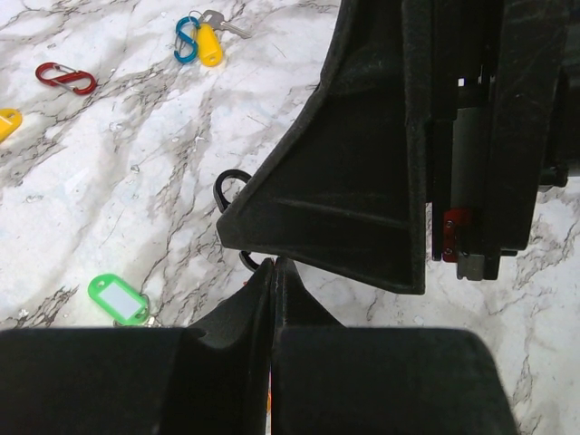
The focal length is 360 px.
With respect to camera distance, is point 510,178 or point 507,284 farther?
point 507,284

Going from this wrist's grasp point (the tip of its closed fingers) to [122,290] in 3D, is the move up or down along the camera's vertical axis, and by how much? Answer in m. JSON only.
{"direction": "down", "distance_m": 0.031}

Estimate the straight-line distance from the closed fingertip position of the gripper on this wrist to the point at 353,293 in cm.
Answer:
14.2

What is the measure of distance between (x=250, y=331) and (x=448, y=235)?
64 mm

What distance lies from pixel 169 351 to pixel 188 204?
26.6 cm

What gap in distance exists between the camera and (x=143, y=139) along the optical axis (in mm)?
301

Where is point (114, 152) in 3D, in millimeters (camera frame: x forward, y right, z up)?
(295, -149, 58)

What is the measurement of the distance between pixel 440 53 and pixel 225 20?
1.114 feet

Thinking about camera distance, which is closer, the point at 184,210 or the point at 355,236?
the point at 355,236

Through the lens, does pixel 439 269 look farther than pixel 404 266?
Yes

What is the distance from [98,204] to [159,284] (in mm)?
83

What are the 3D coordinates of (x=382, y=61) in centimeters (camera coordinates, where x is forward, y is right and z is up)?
(8.0, 2.0, 3.6)

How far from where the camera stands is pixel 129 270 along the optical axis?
0.265 m

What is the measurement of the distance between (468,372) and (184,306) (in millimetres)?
254

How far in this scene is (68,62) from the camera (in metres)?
0.319

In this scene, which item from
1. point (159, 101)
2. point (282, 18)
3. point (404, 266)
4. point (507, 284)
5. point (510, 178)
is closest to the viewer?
point (510, 178)

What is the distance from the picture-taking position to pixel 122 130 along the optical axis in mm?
302

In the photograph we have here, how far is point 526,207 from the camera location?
8.1 cm

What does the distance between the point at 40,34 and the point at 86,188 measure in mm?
167

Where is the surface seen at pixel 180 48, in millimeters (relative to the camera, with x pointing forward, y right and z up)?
(334, -107, 165)

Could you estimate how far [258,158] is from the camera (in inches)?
11.99

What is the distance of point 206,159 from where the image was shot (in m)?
0.300

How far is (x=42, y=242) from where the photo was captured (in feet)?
0.874

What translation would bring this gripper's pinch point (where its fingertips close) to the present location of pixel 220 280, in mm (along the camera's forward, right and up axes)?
(120, -48, -26)

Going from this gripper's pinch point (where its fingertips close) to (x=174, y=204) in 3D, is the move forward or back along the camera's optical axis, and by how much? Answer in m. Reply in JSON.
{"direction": "forward", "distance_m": 0.136}

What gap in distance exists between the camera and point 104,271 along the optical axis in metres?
0.264

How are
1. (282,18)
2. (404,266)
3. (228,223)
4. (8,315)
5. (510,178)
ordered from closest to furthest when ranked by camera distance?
(510,178), (404,266), (228,223), (8,315), (282,18)
